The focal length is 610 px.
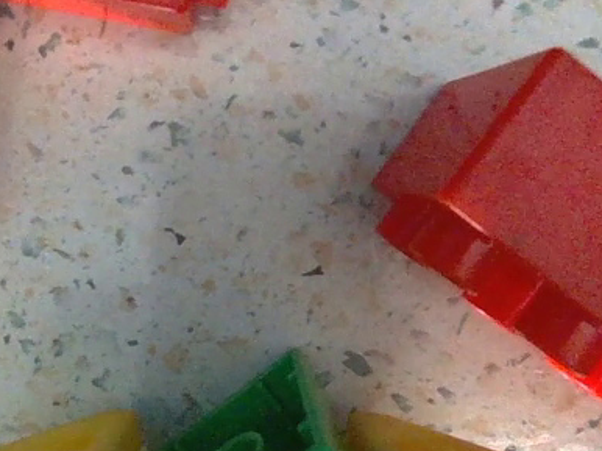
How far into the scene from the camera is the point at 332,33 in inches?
3.54

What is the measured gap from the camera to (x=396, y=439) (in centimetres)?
8.1

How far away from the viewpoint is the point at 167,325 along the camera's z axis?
3.61 inches

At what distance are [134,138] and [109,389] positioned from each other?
1.53 inches

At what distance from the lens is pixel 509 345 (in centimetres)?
9.8

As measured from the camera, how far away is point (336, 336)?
95mm

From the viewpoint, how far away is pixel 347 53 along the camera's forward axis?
0.090 meters

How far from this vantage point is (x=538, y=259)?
2.53 inches

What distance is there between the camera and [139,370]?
0.092 meters

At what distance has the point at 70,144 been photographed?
87mm

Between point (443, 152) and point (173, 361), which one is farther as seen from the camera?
point (173, 361)

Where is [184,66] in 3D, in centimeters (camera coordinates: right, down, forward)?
(-1.7, -2.3, 8.8)

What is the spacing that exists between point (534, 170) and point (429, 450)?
0.125ft

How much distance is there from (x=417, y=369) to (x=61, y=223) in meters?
0.059

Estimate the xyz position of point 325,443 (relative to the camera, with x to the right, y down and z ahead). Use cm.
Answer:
(0.3, 2.5, 7.0)

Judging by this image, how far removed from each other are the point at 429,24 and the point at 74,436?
7.7 cm

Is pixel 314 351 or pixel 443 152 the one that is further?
pixel 314 351

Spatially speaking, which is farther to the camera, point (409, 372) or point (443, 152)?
point (409, 372)

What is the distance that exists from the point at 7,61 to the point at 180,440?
0.062 metres

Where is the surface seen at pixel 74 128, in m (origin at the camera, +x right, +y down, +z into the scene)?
(-0.034, -0.014, 0.087)
